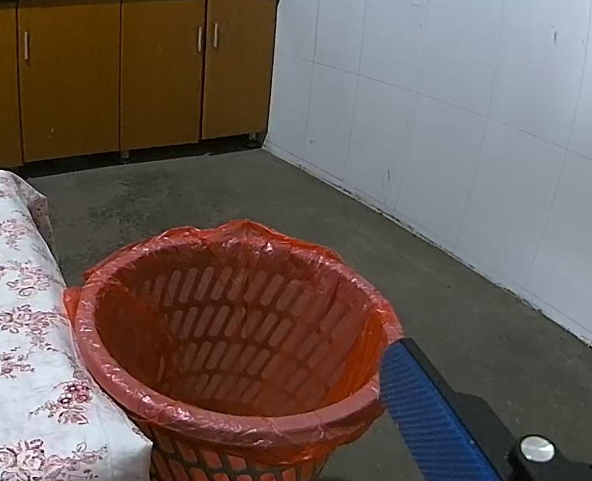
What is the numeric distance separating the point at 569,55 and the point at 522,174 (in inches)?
15.10

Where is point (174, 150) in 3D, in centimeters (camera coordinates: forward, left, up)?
(222.4, 55.9, 42.0)

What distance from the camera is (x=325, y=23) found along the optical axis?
1913 millimetres

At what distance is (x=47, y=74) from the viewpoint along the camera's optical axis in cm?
161.6

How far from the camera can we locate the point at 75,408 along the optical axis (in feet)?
0.95

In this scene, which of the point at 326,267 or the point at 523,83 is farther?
the point at 523,83

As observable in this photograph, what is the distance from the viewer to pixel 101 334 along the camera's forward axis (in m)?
0.38

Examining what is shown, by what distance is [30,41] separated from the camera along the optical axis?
1516mm

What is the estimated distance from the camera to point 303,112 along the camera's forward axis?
2147 millimetres

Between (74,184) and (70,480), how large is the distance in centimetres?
172.1

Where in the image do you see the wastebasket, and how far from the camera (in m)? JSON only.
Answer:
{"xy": [229, 366], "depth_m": 0.580}

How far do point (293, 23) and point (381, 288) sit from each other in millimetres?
1277

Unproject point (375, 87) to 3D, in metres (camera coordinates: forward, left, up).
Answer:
(1.792, -0.314, 0.561)

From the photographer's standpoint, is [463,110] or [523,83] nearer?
[523,83]

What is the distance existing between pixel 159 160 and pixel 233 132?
389 millimetres

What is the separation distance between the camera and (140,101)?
1.91 m

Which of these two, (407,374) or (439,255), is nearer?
(407,374)

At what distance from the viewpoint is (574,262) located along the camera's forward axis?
1298 millimetres
